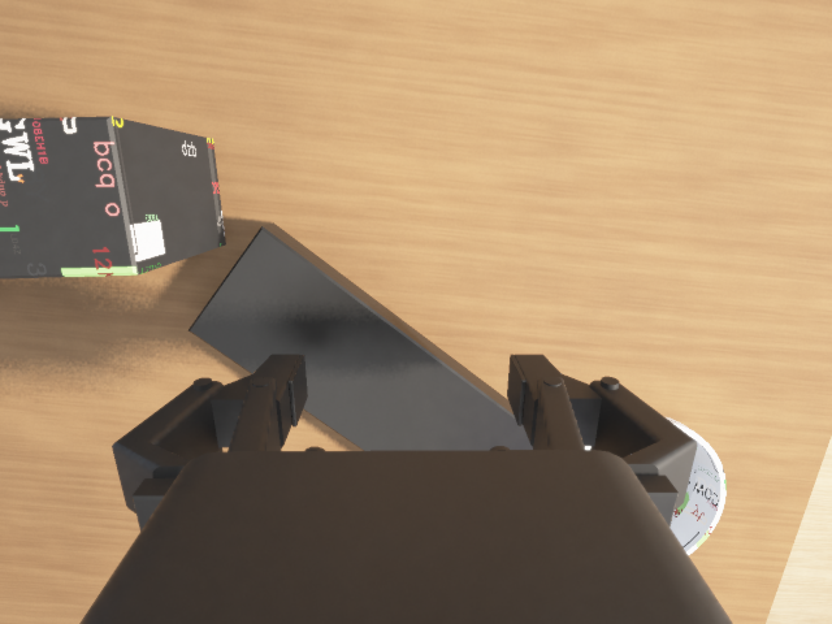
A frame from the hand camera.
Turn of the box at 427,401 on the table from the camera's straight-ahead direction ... 48°
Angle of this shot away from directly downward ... 15°
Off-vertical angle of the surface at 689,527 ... 11°
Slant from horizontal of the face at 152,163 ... 90°
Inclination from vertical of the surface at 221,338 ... 90°
